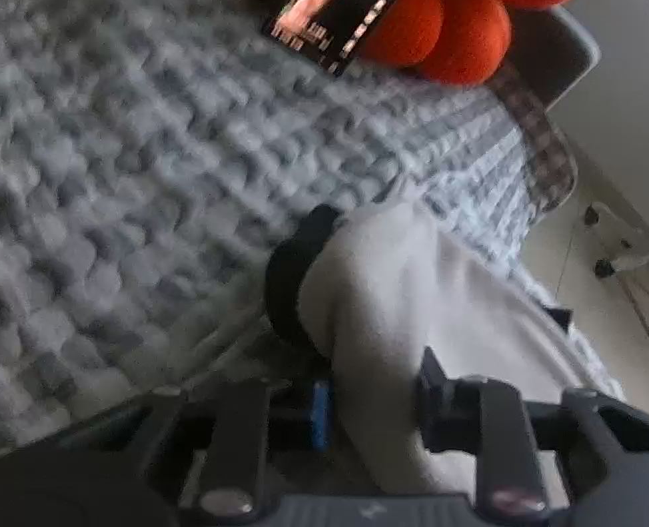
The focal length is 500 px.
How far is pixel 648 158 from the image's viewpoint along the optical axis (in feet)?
5.840

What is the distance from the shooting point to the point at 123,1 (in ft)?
0.867

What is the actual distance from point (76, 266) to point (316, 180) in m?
0.147

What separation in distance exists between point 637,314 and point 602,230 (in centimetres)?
36.6

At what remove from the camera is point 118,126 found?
227 mm

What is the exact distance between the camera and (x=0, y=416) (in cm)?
12.9

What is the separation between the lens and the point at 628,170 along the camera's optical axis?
6.091ft

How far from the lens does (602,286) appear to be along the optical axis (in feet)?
4.639

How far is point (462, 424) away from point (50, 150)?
0.666ft

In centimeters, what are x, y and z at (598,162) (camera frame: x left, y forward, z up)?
(-119.4, 191.7, 43.8)

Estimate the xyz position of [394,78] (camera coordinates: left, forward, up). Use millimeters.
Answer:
(-62, 433, 170)

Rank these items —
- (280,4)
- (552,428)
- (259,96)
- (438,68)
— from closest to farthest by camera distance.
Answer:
(552,428) → (259,96) → (280,4) → (438,68)

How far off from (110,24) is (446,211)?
236mm

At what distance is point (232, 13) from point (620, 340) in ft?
4.561

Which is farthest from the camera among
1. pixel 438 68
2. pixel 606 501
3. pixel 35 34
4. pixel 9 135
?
pixel 438 68

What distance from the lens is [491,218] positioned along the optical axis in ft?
1.464

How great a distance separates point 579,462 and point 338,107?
0.957ft

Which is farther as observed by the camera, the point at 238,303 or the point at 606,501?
the point at 238,303

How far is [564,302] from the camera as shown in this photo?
121.9 centimetres

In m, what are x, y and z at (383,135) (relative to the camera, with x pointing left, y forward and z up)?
(-0.039, 0.329, 0.086)

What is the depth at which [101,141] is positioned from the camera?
0.217m

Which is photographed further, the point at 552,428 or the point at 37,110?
the point at 37,110

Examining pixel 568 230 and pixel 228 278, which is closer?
pixel 228 278
